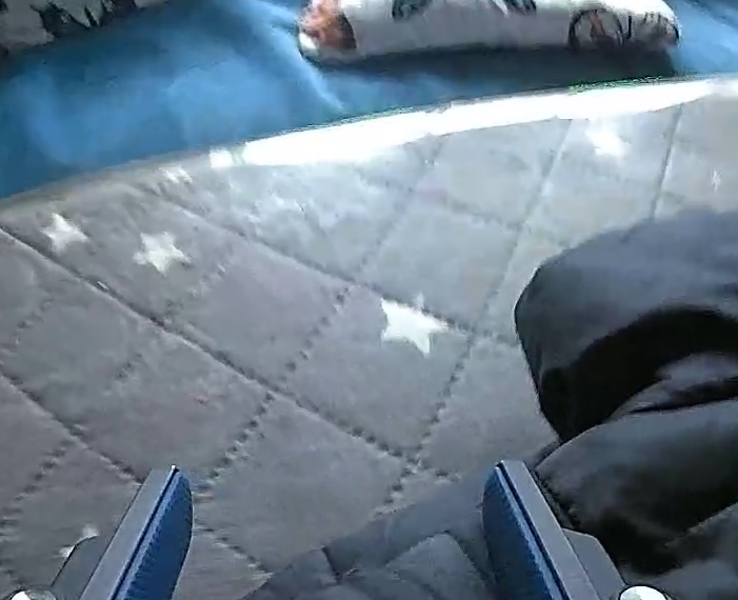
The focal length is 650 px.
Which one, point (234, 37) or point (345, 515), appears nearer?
point (345, 515)

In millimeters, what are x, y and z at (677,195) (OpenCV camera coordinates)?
(152, -51, 292)

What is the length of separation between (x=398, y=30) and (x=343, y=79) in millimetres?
122

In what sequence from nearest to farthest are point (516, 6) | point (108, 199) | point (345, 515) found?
1. point (345, 515)
2. point (108, 199)
3. point (516, 6)

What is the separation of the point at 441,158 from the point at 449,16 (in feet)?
2.422

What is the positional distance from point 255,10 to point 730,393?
45.92 inches

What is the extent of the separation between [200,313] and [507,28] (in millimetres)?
863

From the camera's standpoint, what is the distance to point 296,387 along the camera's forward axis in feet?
0.781

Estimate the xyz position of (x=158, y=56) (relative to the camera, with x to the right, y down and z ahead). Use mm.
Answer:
(-364, -427, 1042)

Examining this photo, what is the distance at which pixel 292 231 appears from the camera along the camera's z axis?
287 mm

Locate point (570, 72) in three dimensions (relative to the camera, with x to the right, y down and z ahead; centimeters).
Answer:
(32.1, -36.0, 95.6)

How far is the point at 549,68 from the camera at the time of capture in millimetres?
962

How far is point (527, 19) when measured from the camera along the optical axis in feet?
3.079

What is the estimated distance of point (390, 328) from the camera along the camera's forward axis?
25.3cm

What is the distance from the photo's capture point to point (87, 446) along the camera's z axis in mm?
225

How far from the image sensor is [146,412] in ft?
0.764

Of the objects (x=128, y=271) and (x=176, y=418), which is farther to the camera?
(x=128, y=271)

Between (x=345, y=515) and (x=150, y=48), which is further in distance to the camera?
(x=150, y=48)

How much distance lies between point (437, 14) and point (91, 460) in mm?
905

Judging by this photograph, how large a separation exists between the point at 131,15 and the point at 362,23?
0.535 meters

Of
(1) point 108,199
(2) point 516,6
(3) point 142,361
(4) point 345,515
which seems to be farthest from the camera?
(2) point 516,6

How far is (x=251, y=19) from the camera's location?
43.41 inches

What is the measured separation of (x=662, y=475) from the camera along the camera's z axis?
13.7cm
